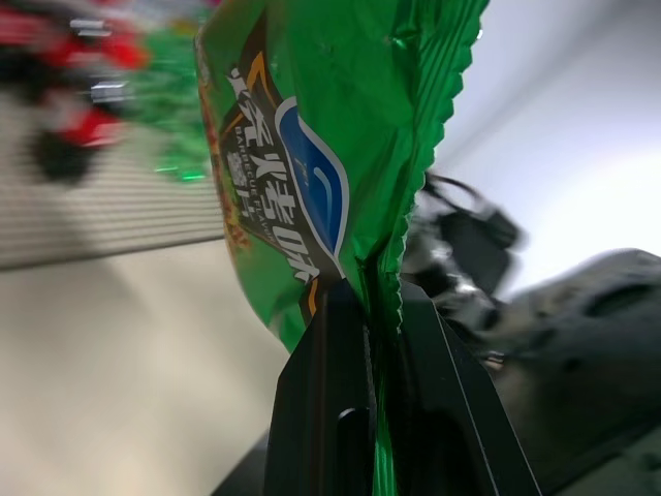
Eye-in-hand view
Looking through the camera, point 490,400 is about 6.3 centimeters away.
Looking through the camera, point 219,76 is about 14.0 centimeters away.
Looking through the camera, point 279,272 is about 14.3 centimeters away.
Looking through the camera, point 210,478 is about 30.9 centimeters away.
Looking through the camera, point 360,92 is about 6.8 centimeters away.
Looking through the camera, point 363,151 is about 7.1 centimeters away.
Point 166,153 sits 52.1 centimeters from the camera.
